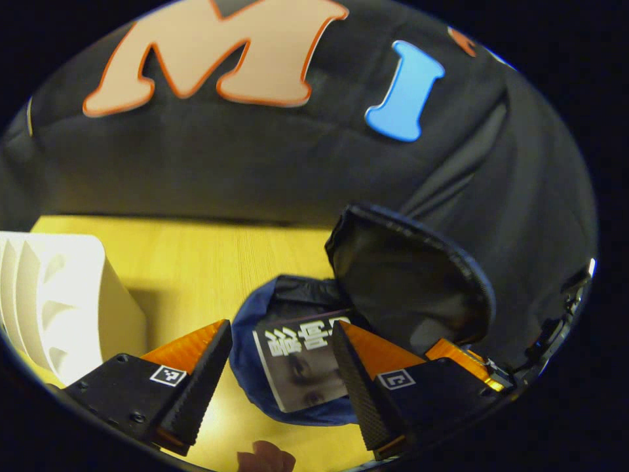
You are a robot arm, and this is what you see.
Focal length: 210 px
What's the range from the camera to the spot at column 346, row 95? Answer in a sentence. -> I'd estimate 23.6 cm.
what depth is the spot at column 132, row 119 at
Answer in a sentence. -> I'd estimate 14.5 cm.
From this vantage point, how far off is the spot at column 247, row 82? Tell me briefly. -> 17.2 cm.
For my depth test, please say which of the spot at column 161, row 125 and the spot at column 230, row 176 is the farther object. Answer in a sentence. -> I'd go with the spot at column 230, row 176.
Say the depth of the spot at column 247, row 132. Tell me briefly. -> Close to 23.9 cm.
